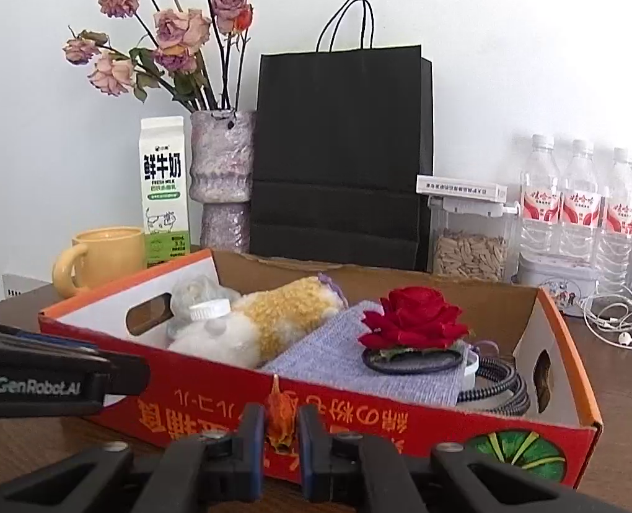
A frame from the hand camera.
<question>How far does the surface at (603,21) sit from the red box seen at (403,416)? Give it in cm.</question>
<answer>68.4</answer>
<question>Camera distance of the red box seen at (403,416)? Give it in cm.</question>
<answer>18.6</answer>
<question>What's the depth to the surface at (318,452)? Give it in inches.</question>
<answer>3.8</answer>
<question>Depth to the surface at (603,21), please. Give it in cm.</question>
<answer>53.1</answer>
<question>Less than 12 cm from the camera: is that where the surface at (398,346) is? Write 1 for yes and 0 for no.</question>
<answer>0</answer>
